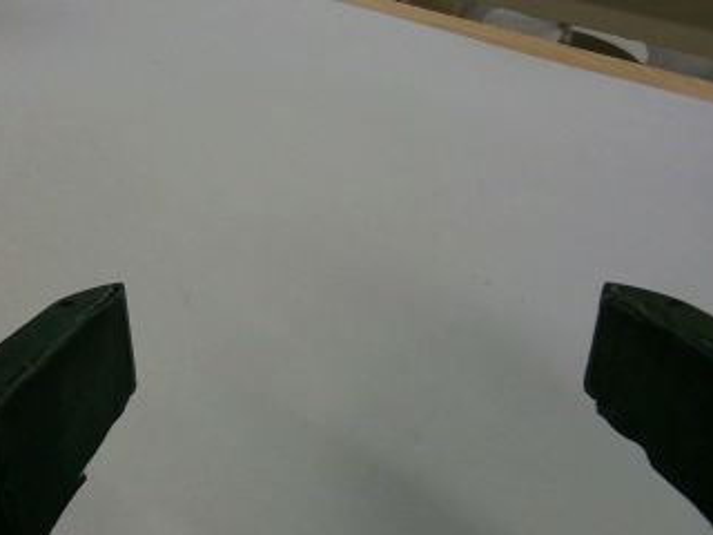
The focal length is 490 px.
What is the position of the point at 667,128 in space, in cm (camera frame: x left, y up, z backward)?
(-18.1, 8.2, -29.8)

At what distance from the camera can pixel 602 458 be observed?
15.2 cm

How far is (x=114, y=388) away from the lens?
0.084 m

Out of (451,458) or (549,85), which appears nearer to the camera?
(451,458)

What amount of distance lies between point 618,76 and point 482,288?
0.266m

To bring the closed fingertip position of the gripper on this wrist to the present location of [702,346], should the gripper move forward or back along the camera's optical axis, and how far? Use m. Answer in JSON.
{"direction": "back", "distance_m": 0.041}

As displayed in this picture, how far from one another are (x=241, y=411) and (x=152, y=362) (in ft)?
0.117

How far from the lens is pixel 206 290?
179mm

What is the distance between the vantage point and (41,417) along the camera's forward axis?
64mm

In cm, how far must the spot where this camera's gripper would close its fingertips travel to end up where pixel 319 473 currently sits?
5.9

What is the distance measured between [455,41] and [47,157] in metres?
0.285

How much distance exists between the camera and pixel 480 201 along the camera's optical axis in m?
0.233

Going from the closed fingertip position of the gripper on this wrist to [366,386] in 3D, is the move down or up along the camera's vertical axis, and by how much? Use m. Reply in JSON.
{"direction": "down", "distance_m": 0.033}

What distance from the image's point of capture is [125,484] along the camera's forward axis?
0.129m

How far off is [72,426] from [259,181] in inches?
6.68

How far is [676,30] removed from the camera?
118.0 centimetres

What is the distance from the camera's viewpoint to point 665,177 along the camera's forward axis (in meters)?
0.262

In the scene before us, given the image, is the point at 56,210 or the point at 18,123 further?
the point at 18,123

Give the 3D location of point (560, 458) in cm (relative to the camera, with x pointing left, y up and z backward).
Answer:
(-6.1, -5.7, -15.0)

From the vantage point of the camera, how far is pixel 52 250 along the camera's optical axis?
0.185 meters

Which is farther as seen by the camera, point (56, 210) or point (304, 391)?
point (56, 210)

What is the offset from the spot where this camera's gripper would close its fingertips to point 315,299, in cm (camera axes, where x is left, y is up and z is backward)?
(1.5, -0.6, -6.9)

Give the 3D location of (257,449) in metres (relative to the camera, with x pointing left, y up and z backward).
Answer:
(0.029, -0.054, -0.141)

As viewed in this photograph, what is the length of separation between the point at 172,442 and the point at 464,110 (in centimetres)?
24.1

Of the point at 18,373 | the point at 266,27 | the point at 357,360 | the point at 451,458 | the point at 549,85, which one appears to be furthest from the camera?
the point at 266,27

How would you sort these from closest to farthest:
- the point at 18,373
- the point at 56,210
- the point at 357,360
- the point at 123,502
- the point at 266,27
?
the point at 18,373 < the point at 123,502 < the point at 357,360 < the point at 56,210 < the point at 266,27

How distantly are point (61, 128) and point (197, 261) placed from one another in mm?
130
